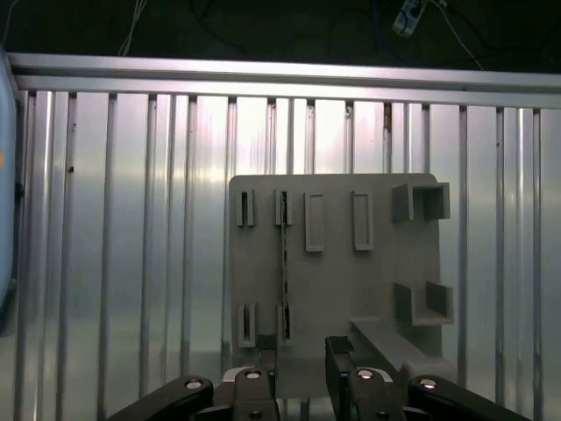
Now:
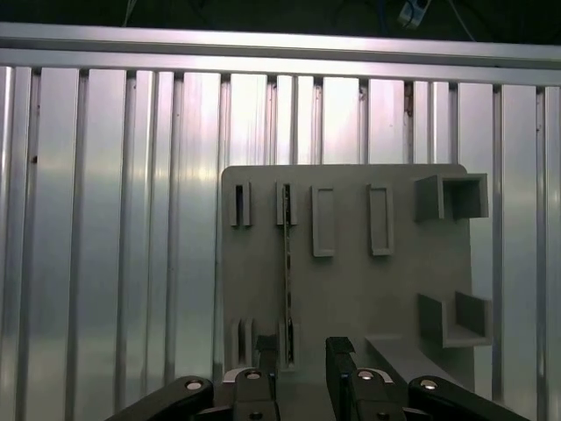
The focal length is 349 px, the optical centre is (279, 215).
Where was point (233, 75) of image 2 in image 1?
[239, 98]
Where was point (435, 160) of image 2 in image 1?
[410, 169]
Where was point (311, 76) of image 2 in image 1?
[305, 99]
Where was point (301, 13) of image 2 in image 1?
[299, 22]
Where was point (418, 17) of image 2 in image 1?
[411, 26]
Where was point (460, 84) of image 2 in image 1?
[431, 105]
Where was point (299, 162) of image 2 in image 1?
[294, 172]
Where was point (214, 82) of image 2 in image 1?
[222, 103]
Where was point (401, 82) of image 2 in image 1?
[381, 103]
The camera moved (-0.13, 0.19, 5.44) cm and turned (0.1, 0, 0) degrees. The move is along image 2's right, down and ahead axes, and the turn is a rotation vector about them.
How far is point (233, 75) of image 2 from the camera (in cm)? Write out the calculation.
Same point in image 1: (239, 98)
Lens distortion: small
Corrected for the turn = (239, 98) rotated by (-0.1, 0, 0) degrees = (239, 99)
Parallax in y = 99 - 75 = 24 px
Pixels from centre = 99 - 215 = -116 px
Depth = (focal length * move down - pixels from centre * move ahead) / parallax = (349 * 0.19 - (-116) * 5.44) / 24 = (66.31 - (-631.04)) / 24 = 697.35 / 24 = 29.1 cm
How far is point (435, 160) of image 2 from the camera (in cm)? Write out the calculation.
Same point in image 1: (410, 169)
Lens distortion: small
Corrected for the turn = (410, 169) rotated by (-0.1, 0, 0) degrees = (410, 170)
Parallax in x = 410 - 435 = -25 px
Pixels from centre = 410 - 279 = 131 px
Depth = (focal length * move right - pixels from centre * move ahead) / parallax = (349 * (-0.13) - 131 * 5.44) / (-25) = (-45.37 - 712.64) / (-25) = -758.01 / (-25) = 30.3 cm
